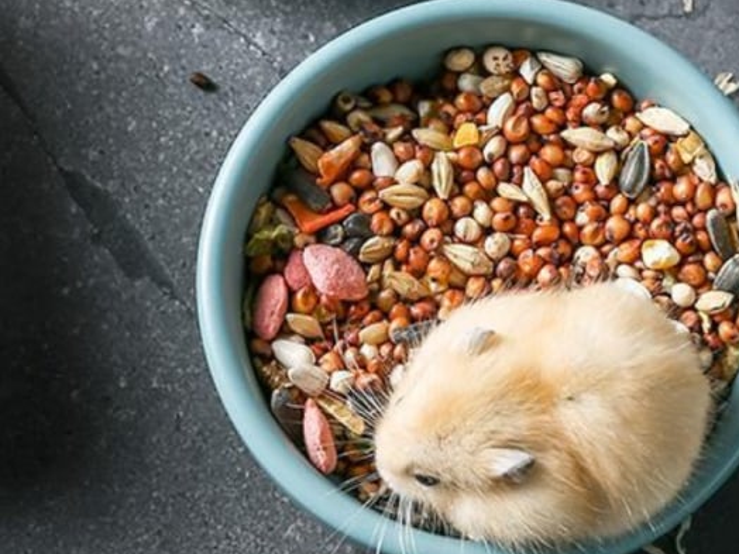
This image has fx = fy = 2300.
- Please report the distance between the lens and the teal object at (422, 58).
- roughly 479 mm
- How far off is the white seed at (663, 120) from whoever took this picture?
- roughly 474 mm
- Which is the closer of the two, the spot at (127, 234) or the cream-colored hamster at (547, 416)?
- the cream-colored hamster at (547, 416)
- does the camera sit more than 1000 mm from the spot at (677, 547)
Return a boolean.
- false
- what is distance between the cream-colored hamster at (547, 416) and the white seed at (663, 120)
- roughly 83 mm
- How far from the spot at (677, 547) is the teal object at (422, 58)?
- roughly 119 mm
